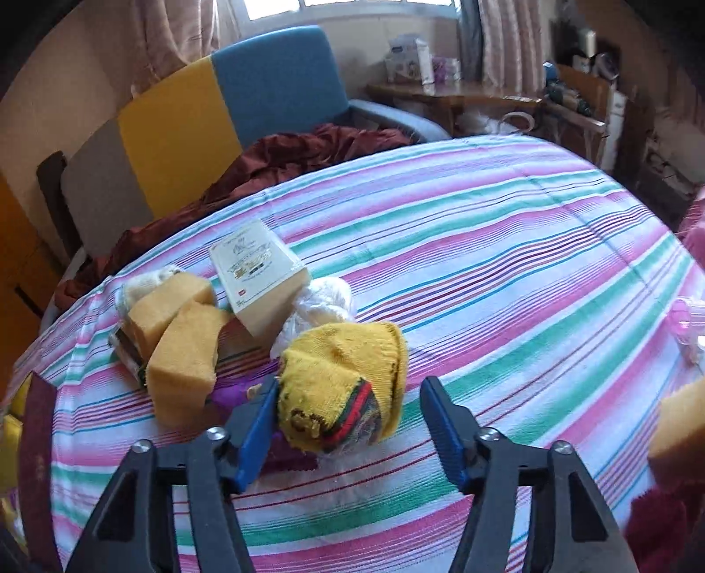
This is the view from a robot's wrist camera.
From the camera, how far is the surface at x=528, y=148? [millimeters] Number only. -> 338
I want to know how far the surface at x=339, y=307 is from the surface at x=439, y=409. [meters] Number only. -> 0.083
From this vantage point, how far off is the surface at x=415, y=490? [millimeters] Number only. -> 112
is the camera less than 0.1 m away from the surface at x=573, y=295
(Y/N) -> N
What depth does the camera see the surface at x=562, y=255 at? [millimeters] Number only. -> 188
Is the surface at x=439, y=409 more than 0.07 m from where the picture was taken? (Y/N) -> Y
